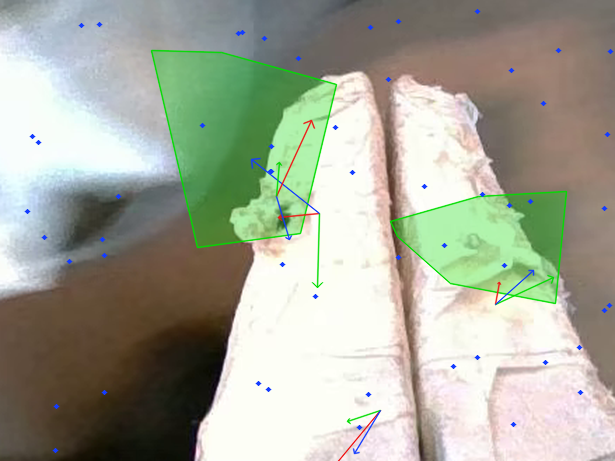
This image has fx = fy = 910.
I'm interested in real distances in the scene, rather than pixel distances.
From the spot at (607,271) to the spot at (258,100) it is 24.6cm.
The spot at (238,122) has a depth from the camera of 60.0cm.
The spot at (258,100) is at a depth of 58.7cm.
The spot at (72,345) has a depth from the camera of 76.3cm.
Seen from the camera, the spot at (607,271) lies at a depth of 56.8cm.
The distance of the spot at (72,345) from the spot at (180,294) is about 12.9cm.
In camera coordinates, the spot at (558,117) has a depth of 52.6cm.
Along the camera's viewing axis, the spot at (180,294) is 69.4cm out.
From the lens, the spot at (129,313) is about 72.1cm away.
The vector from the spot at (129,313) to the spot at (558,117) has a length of 37.1cm.
